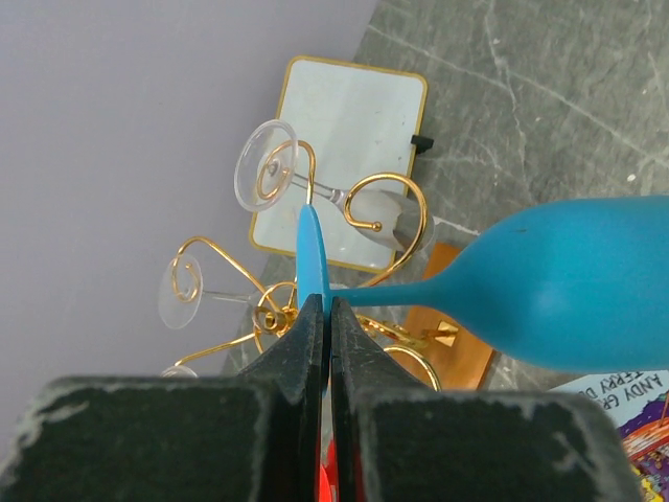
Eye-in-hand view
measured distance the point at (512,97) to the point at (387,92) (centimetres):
17.2
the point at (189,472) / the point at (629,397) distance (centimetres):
48.5
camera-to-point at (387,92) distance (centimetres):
59.8
